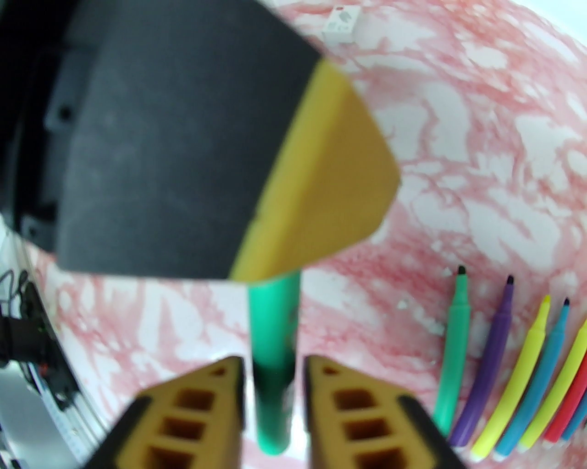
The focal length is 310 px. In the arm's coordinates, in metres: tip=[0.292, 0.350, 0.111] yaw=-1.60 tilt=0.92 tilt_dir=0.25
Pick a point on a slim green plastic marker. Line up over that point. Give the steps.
Slim green plastic marker: at (274, 302)
Going straight down, the gripper lands at: (281, 373)
Offset right in the picture ≈ 0.004 m
Offset up in the picture ≈ 0.022 m
Picture right, in the arm's axes = (cos(yaw), sin(yaw)) = (cos(-1.60), sin(-1.60)) = (-0.029, -1.000)
Picture up, in the arm's axes = (-sin(yaw), cos(yaw)) = (1.000, -0.029)
Move = offset right × picture right + offset up × picture up = 0.004 × (-0.029, -1.000) + 0.022 × (1.000, -0.029) = (0.022, -0.005) m
New position = tip + move = (0.292, 0.350) + (0.022, -0.005) = (0.314, 0.345) m
Distance to move = √(0.022² + (-0.005)²) = 0.023 m
Lined up before moving (within 0.02 m)? 0.023 ≥ 0.02, so no
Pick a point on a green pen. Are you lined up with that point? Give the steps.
Green pen: at (459, 311)
Going straight down, the gripper lands at: (281, 373)
Offset right in the picture ≈ 0.082 m
Offset up in the picture ≈ 0.019 m
Picture right, in the arm's axes = (cos(yaw), sin(yaw)) = (cos(-1.60), sin(-1.60)) = (-0.029, -1.000)
Picture up, in the arm's axes = (-sin(yaw), cos(yaw)) = (1.000, -0.029)
Move = offset right × picture right + offset up × picture up = 0.082 × (-0.029, -1.000) + 0.019 × (1.000, -0.029) = (0.017, -0.083) m
New position = tip + move = (0.292, 0.350) + (0.017, -0.083) = (0.309, 0.267) m
Distance to move = √(0.017² + (-0.083)²) = 0.085 m
Lined up (within 0.02 m)? 0.085 ≥ 0.02, so no
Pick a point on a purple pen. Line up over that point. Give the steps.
Purple pen: at (486, 377)
Going straight down, the gripper lands at: (281, 373)
Offset right in the picture ≈ 0.101 m
Offset up in the picture ≈ -0.027 m
Picture right, in the arm's axes = (cos(yaw), sin(yaw)) = (cos(-1.60), sin(-1.60)) = (-0.029, -1.000)
Picture up, in the arm's axes = (-sin(yaw), cos(yaw)) = (1.000, -0.029)
Move = offset right × picture right + offset up × picture up = 0.101 × (-0.029, -1.000) + (-0.027) × (1.000, -0.029) = (-0.030, -0.100) m
New position = tip + move = (0.292, 0.350) + (-0.030, -0.100) = (0.262, 0.250) m
Distance to move = √((-0.030)² + (-0.100)²) = 0.104 m
Lined up before moving (within 0.02 m)? 0.104 ≥ 0.02, so no
